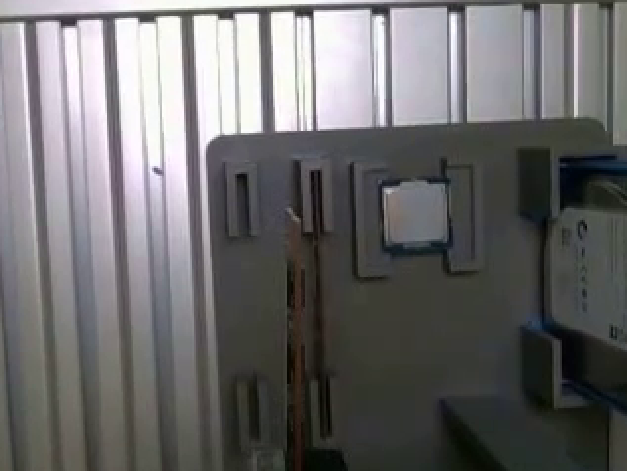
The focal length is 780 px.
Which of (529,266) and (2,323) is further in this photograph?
(529,266)

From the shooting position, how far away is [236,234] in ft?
1.29

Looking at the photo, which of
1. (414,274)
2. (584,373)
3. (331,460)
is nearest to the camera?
(331,460)

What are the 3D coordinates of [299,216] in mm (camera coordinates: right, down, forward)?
(-8, -9, 396)

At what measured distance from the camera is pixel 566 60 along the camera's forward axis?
0.42m

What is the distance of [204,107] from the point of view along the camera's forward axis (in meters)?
0.40

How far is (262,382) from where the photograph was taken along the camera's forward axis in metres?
0.40

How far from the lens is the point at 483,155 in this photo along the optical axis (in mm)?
410

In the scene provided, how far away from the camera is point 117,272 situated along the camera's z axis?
1.308 feet

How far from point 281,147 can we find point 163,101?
65 millimetres

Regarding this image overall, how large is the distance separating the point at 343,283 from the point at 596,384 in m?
0.13

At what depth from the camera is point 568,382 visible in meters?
0.40

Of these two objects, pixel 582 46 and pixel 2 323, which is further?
pixel 582 46

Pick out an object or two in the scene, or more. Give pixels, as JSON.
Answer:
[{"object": "ram", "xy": [297, 325]}]

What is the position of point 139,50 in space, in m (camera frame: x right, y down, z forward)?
(-0.089, -0.094, 0.391)

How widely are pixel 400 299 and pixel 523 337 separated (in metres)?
0.07

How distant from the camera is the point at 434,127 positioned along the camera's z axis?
40.6 centimetres

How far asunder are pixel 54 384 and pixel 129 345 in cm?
4.6
